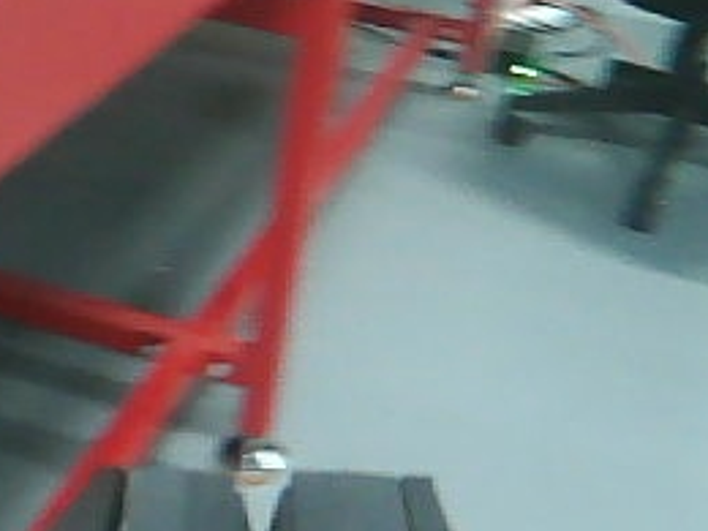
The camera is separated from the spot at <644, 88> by 238 cm.
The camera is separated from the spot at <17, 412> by 154 cm.
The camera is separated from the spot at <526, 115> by 254 cm.
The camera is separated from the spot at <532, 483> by 161 cm.
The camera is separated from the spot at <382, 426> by 166 cm.
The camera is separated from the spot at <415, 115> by 253 cm.
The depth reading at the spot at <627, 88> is 239 cm.
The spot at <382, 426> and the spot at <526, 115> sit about 105 cm from each other.
